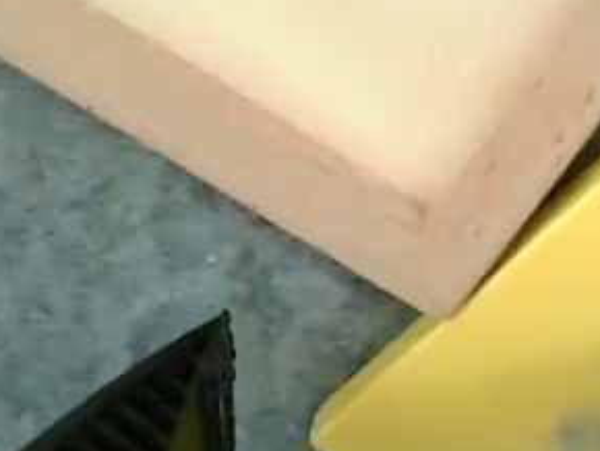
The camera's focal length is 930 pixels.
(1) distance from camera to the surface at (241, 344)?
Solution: 13.4 centimeters.
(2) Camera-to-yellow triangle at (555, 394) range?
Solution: I'd say 11.9 centimeters.
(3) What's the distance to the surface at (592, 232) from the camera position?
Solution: Estimated at 11.1 centimeters.
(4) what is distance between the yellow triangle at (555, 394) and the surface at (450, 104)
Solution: ~3.9 centimeters
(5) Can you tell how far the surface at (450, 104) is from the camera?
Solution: Approximately 11.4 centimeters.
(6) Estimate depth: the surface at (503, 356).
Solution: I'd estimate 11.8 centimeters.
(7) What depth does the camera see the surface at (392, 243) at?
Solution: 11.8 centimeters or so.
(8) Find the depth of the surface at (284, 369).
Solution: 13.4 centimeters or so.
